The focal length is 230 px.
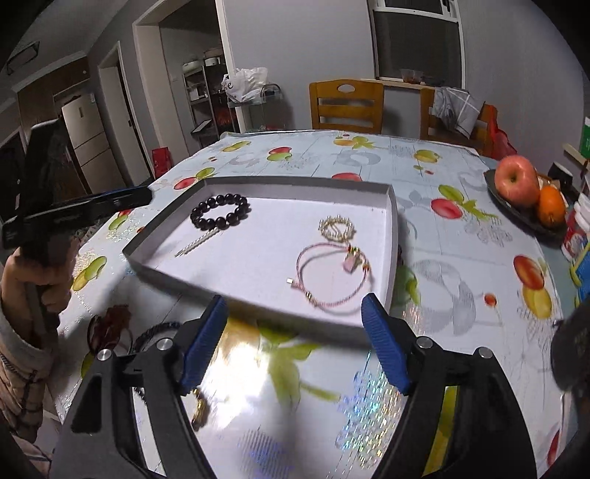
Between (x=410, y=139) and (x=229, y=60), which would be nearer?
(x=410, y=139)

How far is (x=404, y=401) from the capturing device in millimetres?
114

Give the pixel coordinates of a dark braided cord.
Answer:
(155, 332)

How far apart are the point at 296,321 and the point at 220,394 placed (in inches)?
3.28

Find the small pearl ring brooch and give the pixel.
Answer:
(337, 228)

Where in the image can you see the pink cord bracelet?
(332, 280)

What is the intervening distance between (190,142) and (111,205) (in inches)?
104.93

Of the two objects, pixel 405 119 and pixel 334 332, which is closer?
pixel 334 332

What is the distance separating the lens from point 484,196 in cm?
28.2

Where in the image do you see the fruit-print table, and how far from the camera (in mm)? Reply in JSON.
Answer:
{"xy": [461, 321], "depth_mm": 149}

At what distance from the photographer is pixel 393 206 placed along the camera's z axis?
0.228m

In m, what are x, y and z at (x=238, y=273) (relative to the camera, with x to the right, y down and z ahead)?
(-0.055, 0.032, 0.226)

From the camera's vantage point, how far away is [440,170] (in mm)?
359

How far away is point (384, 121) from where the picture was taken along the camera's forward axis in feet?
3.596

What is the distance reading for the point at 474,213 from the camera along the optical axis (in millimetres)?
253

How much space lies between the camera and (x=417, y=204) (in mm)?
283

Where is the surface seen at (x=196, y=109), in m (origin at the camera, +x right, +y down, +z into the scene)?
(-1.142, -1.574, 2.206)

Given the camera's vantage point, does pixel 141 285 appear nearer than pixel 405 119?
Yes

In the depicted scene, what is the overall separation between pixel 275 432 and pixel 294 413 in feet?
0.064

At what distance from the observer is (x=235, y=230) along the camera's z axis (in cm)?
28.1

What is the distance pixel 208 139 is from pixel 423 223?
2741 mm
